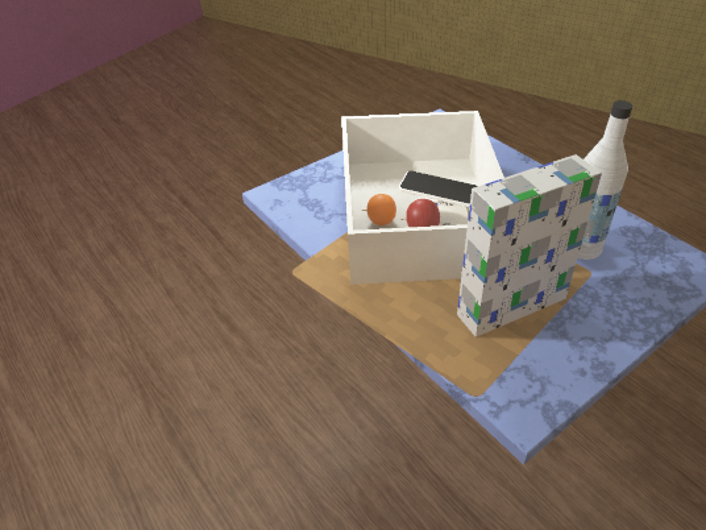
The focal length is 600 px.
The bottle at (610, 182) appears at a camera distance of 1.01 meters.
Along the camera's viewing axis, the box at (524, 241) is 0.90 meters out.
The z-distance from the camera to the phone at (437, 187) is 1.17 meters.
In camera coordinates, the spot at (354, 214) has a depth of 1.25 meters.
